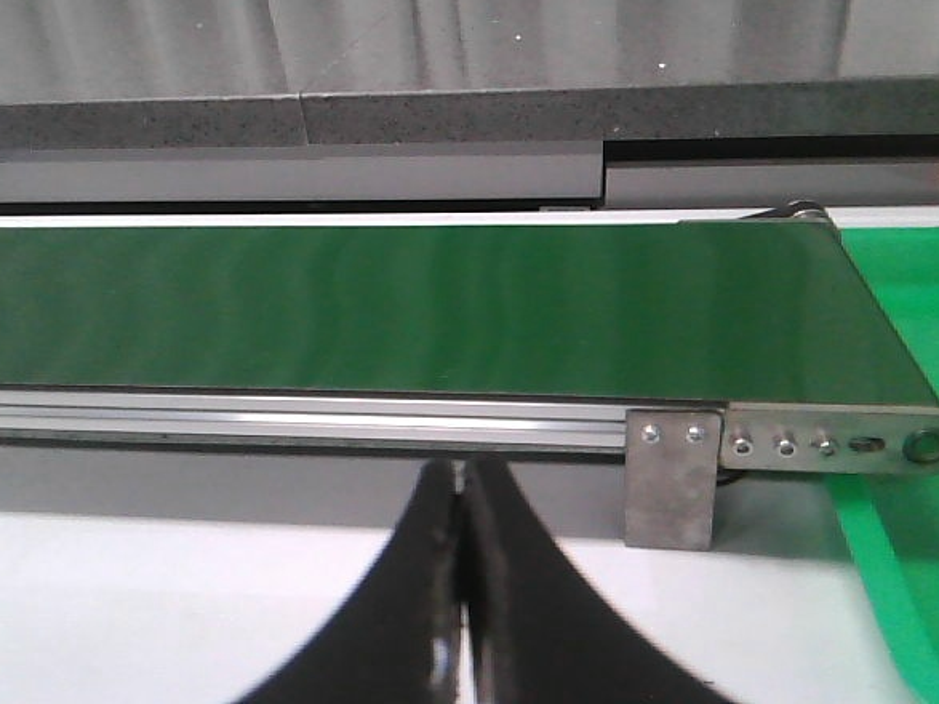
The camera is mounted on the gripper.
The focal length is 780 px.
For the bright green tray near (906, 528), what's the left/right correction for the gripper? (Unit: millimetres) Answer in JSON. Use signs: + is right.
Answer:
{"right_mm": 176}
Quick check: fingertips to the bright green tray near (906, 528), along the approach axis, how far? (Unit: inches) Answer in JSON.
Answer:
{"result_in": 6}
